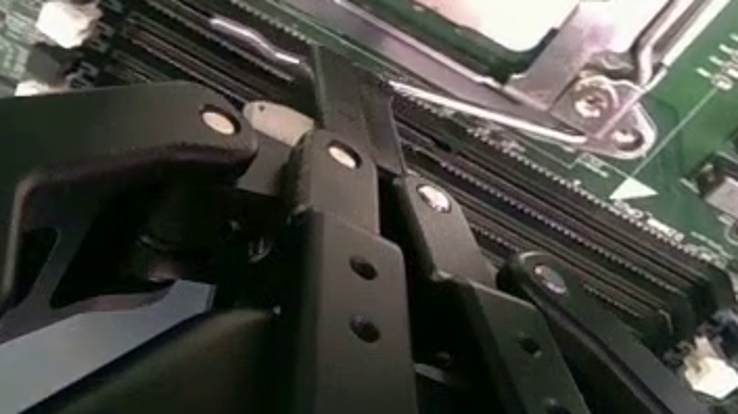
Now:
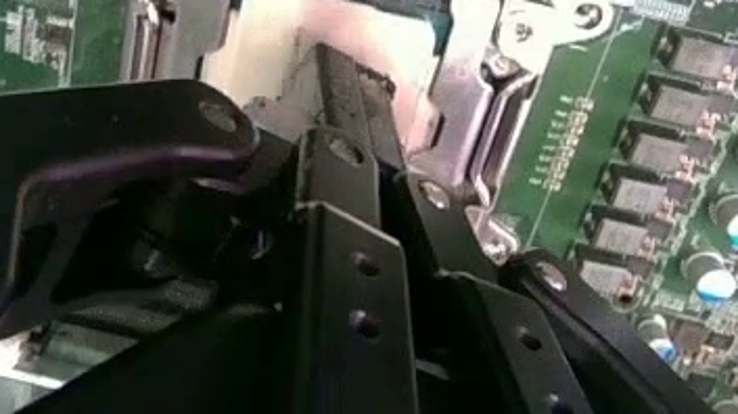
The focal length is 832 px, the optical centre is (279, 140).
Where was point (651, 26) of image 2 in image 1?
out of view
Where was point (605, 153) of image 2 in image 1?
out of view
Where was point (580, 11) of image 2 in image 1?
out of view
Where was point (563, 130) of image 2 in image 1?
out of view
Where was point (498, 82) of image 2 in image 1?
out of view
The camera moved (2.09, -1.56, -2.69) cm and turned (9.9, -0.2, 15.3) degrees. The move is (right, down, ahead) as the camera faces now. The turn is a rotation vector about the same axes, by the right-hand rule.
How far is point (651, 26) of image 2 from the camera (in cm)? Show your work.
In image 1: out of view, so can't triangulate
Depth ≈ 16.4 cm
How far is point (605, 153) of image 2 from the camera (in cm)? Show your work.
In image 1: out of view, so can't triangulate
Depth ≈ 17.6 cm
